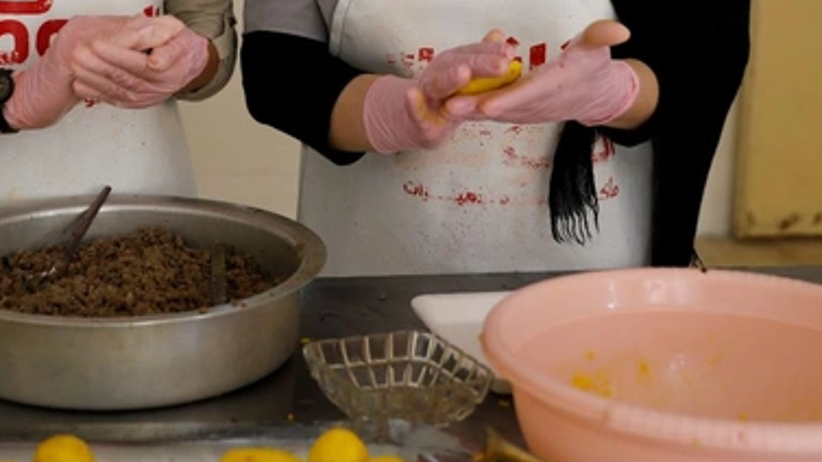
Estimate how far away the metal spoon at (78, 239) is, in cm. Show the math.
Edge pixels: (106, 185), (49, 281)
True size across the line of sight ≈ 11.3 cm
Size in the image = √((106 - 49)² + (281 - 185)²) = 112 px
Focal length ≈ 1480 px
Distance = focal length × true size / size in the image = 1480 × 11.3 / 112 = 149.3 cm
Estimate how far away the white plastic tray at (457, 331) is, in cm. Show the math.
Edge pixels: (497, 291), (497, 393)
True size across the line of sight ≈ 9.9 cm
Size in the image = 393 - 291 = 102 px
Distance = focal length × true size / size in the image = 1480 × 9.9 / 102 = 143.6 cm
